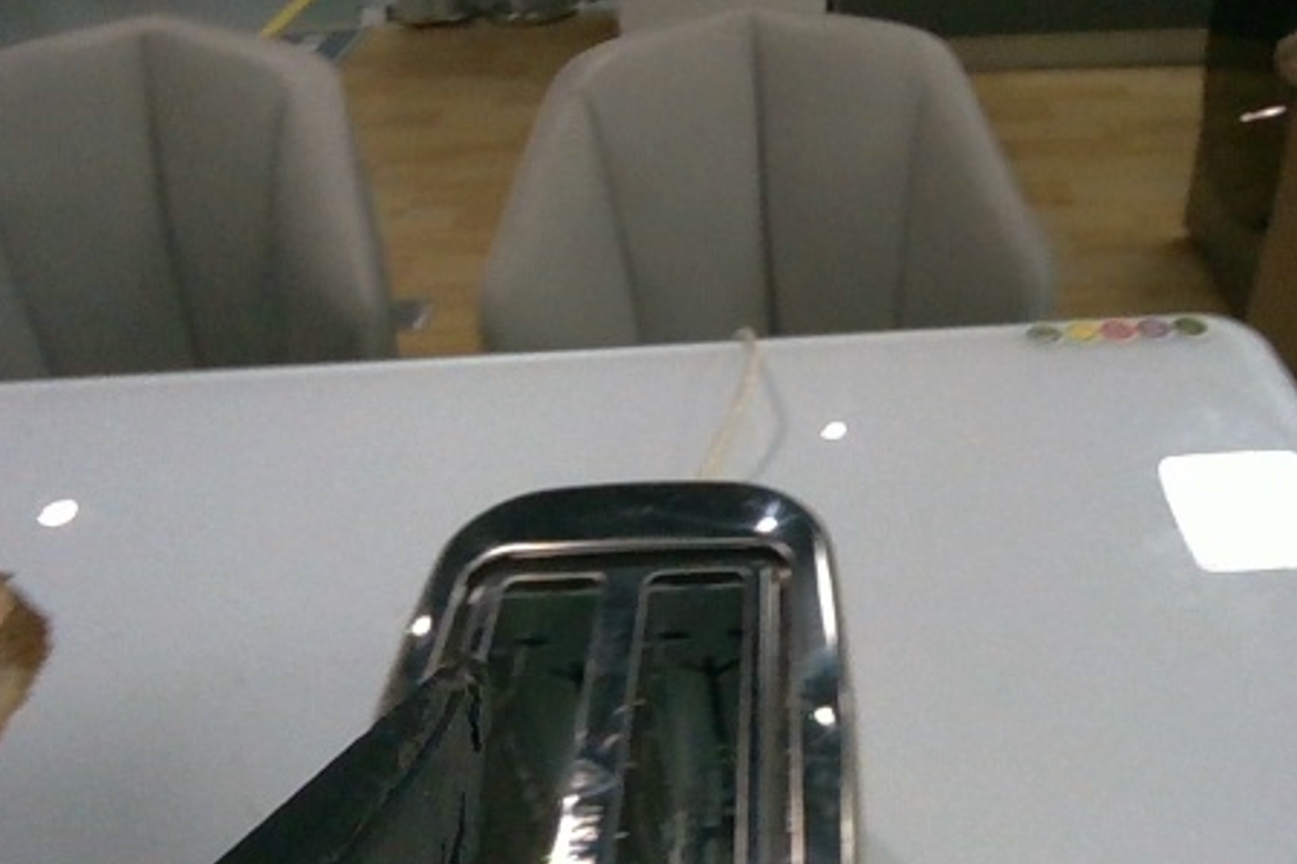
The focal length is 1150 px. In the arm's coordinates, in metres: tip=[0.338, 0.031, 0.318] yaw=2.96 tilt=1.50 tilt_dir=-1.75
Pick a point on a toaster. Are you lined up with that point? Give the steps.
Toaster: at (628, 772)
Going straight down, the gripper lands: below the image
Offset right in the image: about -0.074 m
Offset up in the image: about 0.162 m
Image right, in the arm's axes = (cos(yaw), sin(yaw)) = (cos(2.96), sin(2.96)) = (-0.984, 0.181)
Image up, in the arm's axes = (-sin(yaw), cos(yaw)) = (-0.181, -0.984)
Move = offset right * image right + offset up * image up = -0.074 * (-0.984, 0.181) + 0.162 * (-0.181, -0.984) = (0.043, -0.173) m
Goal = tip + move = (0.338, 0.031) + (0.043, -0.173) = (0.381, -0.142) m
Distance to move = sqrt(0.043^2 + (-0.173)^2) = 0.178 m
Lined up (within 0.02 m)? 0.178 >= 0.02, so no
